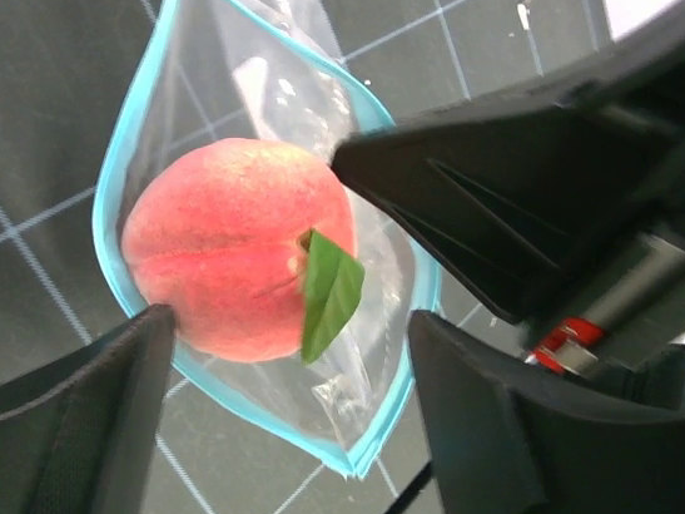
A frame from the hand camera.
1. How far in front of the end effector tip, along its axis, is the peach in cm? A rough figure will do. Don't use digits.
one centimetre
